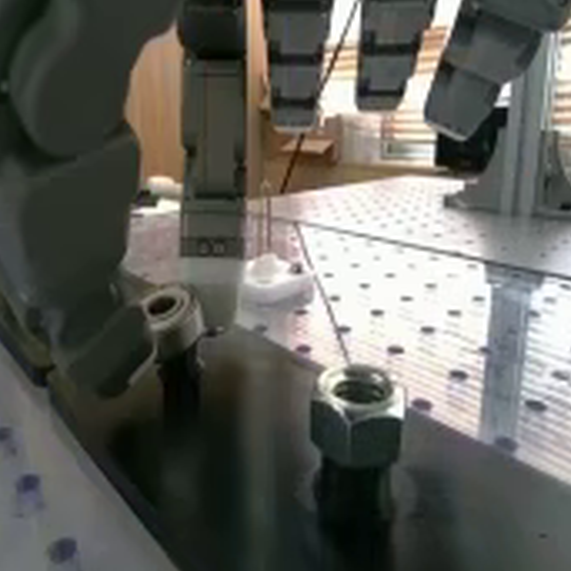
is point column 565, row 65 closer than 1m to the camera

no

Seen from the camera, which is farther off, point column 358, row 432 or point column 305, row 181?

point column 305, row 181

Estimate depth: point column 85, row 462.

0.1m

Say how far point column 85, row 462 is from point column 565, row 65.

2.5m

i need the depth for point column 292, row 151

3.1m

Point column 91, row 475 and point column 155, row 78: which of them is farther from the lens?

point column 155, row 78

